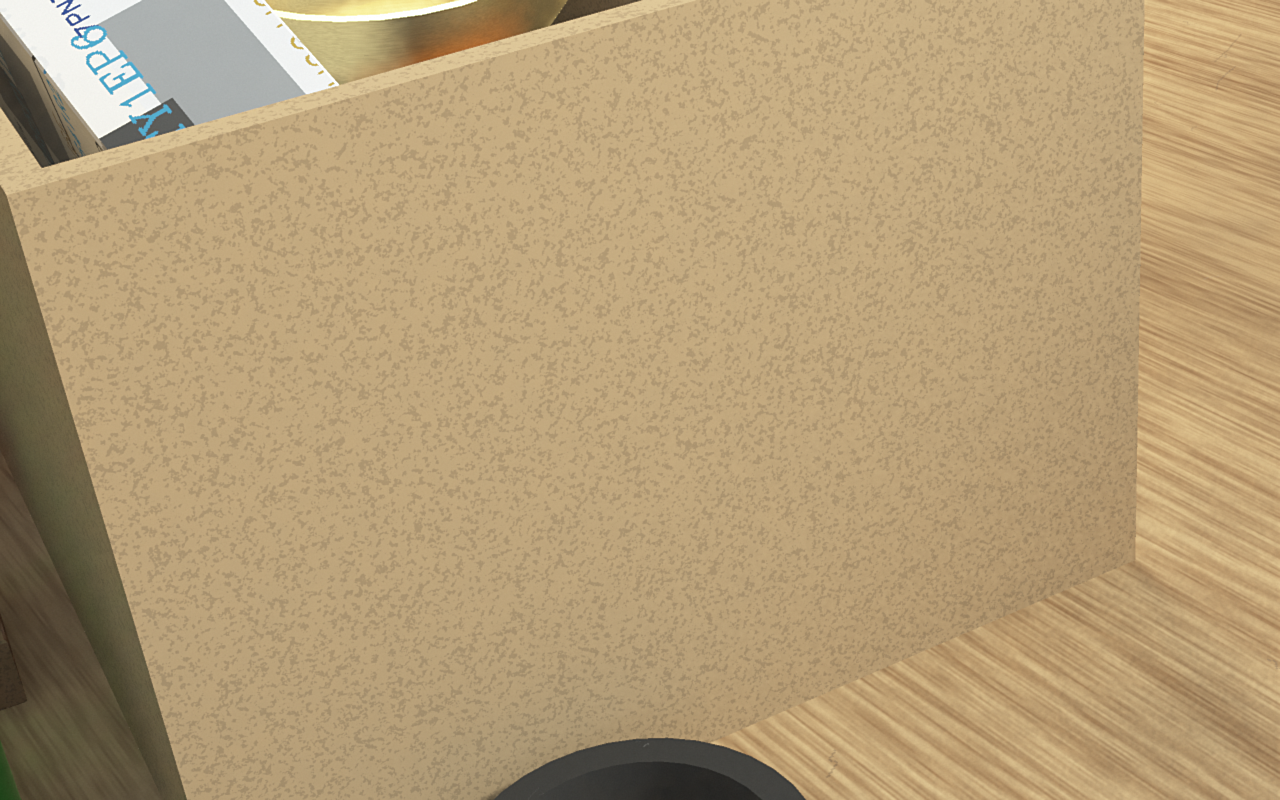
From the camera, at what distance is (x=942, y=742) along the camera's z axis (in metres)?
0.57

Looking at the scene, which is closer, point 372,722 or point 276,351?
point 276,351

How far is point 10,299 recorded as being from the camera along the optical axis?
0.50 meters

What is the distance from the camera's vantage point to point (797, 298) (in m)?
0.53

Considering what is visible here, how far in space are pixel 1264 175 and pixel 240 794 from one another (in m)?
0.55

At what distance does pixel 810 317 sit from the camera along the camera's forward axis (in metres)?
0.53

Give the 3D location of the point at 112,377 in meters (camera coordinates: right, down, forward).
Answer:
(-0.118, -0.005, 0.446)

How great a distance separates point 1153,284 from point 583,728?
347 millimetres

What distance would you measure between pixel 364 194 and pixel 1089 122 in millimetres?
210

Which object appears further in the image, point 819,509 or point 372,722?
point 819,509

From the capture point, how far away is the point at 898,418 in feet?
1.84

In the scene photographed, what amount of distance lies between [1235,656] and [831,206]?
190mm

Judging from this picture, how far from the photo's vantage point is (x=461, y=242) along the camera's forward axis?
47.2cm

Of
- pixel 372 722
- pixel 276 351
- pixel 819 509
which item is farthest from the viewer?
pixel 819 509

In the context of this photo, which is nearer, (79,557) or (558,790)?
(558,790)

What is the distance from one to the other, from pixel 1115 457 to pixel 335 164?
0.903 feet

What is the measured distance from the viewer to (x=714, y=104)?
489 mm

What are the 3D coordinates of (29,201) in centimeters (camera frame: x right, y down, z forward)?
(-12.9, -4.2, 42.1)

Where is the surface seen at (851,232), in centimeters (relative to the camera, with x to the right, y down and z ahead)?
(5.6, -4.4, 52.5)

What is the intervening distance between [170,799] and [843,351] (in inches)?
8.83

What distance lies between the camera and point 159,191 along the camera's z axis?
1.420ft

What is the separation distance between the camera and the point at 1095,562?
0.62 metres

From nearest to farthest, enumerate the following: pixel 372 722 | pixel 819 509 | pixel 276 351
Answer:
pixel 276 351 < pixel 372 722 < pixel 819 509
